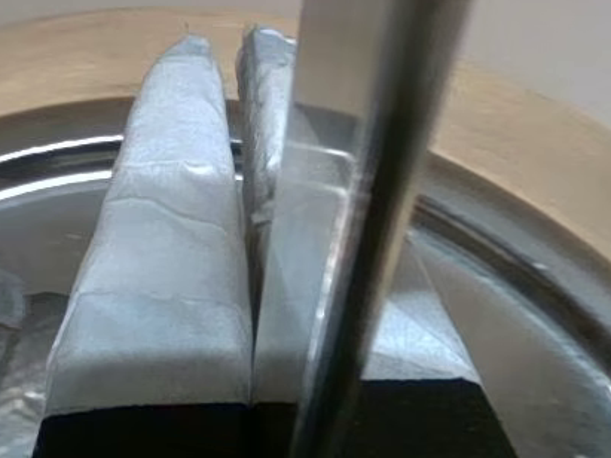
What's the camera depth reading for point (34, 125)? [cm] Digits only.

22.0

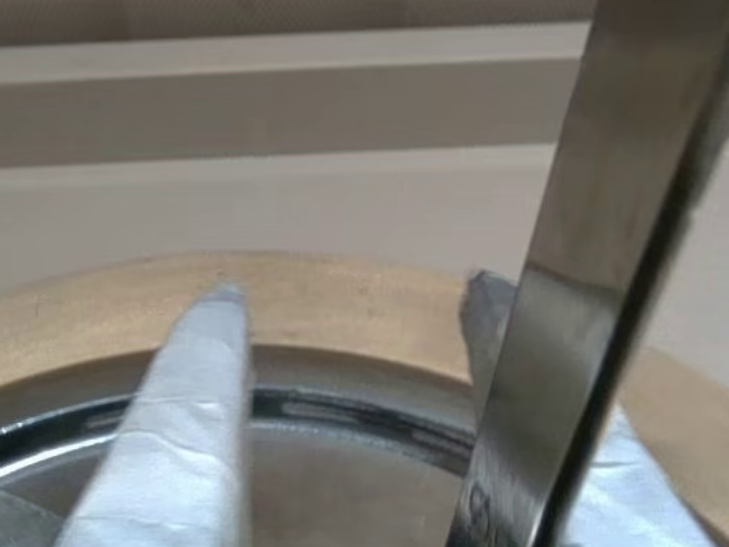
What's the camera depth reading for point (471, 62)? [cm] Digits only.

24.6

